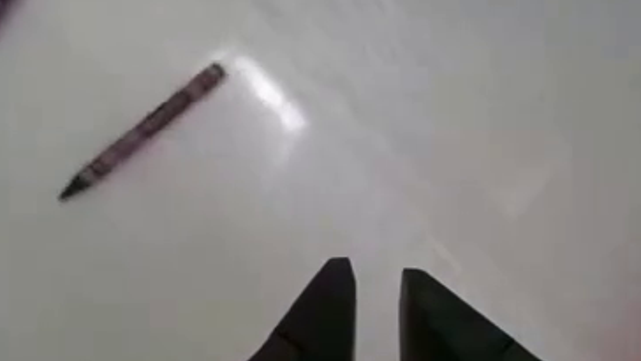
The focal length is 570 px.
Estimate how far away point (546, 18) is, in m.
0.32
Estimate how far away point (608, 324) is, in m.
0.28
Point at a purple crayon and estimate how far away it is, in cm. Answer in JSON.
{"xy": [120, 150], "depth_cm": 25.6}
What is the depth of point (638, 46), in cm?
32.3
